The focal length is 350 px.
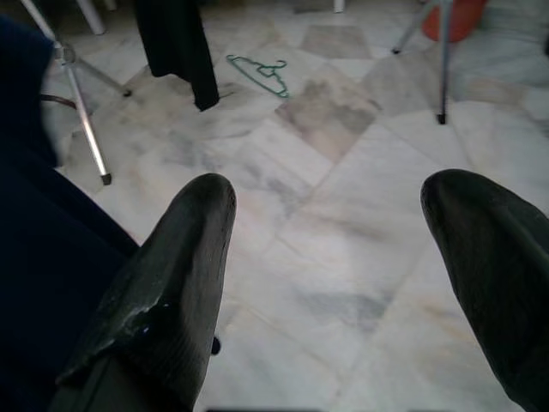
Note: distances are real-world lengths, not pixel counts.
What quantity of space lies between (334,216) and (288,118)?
15.40 inches

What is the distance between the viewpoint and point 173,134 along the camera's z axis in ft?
3.688

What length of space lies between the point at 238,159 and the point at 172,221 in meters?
0.979

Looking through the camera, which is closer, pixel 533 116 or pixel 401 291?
pixel 401 291

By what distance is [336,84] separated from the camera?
3.919 feet

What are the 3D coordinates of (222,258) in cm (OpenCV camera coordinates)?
(-1.4, 1.5, 8.8)

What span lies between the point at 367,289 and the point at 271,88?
2.511ft

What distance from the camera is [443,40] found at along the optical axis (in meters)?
0.957

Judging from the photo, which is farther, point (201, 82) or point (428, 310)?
point (201, 82)

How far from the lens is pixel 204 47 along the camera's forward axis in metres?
0.893

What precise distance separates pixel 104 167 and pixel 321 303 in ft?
2.379

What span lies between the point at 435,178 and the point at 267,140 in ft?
3.260

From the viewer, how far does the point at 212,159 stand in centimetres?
104.5

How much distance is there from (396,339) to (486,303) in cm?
74.5

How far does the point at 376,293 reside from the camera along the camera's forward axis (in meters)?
0.793

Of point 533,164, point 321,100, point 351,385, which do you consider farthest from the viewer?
point 321,100

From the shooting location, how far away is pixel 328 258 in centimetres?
84.6

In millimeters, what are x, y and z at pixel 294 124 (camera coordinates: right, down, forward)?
(57, -246, 1101)

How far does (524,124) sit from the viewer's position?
3.313 ft

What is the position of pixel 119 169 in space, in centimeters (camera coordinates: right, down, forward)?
(-48.2, -9.7, 105.3)

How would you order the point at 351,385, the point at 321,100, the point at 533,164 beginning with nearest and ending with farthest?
the point at 351,385 < the point at 533,164 < the point at 321,100

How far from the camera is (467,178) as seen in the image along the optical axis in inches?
3.30
